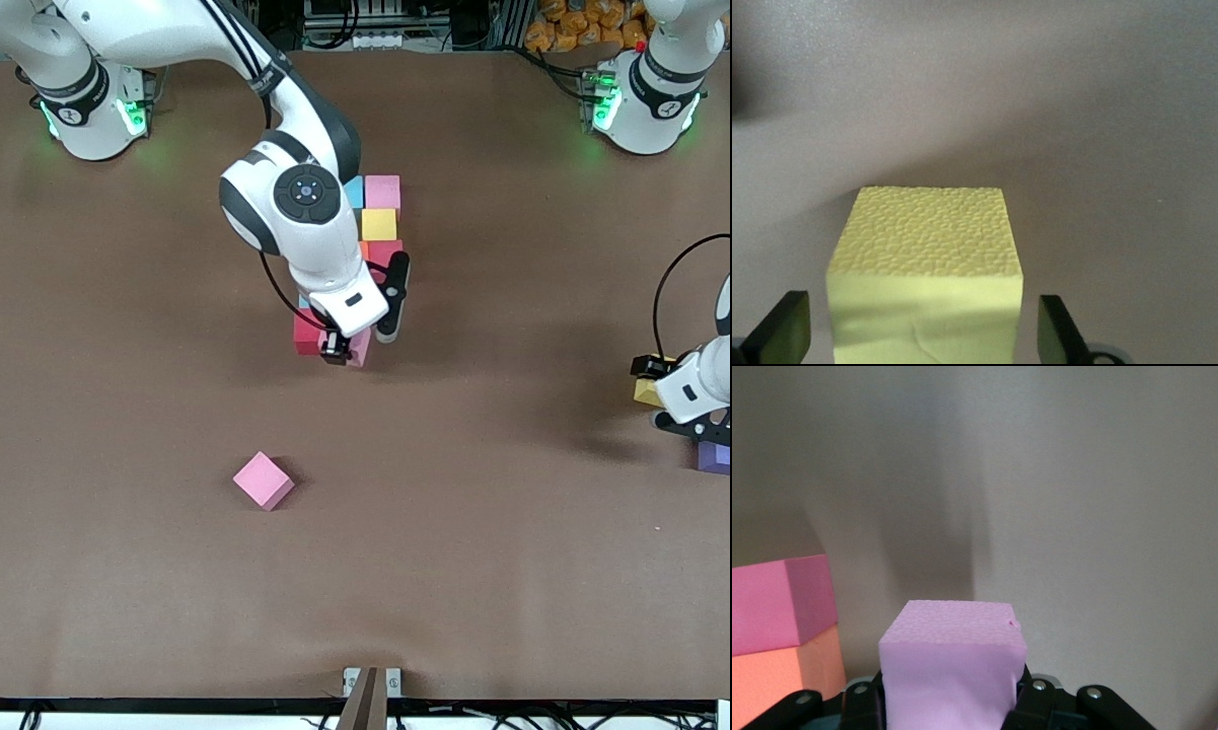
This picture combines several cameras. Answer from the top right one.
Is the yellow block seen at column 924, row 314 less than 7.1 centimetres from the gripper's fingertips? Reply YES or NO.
YES.
